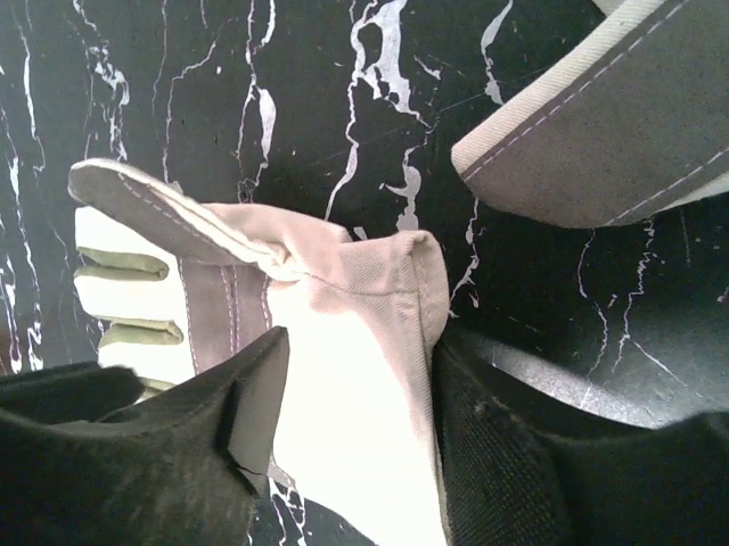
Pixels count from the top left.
Query: In this picture, how far from the camera is the point at (x=512, y=154) (cm)? Roughly is fine.
Result: 12
Query: Work out how far the point at (x=269, y=79) is from the rumpled glove at (x=342, y=341). (Unit: cm) Roughly is fine.
Result: 11
Query: The point at (x=455, y=17) is how far from the camera (cm)? Roughly is fine.
Result: 13
